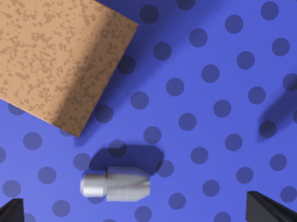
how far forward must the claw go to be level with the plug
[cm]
Around 1.4 centimeters forward.

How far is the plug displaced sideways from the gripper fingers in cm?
0.9 centimeters left to line up with the plug.

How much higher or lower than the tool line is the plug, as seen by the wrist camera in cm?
Estimate: 0.4 centimeters up.

